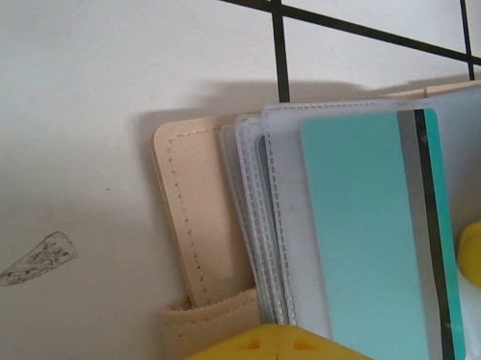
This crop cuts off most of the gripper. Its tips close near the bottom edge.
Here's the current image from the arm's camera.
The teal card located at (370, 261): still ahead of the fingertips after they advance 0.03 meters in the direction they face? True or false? false
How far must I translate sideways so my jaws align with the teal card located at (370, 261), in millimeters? right by 25 millimeters
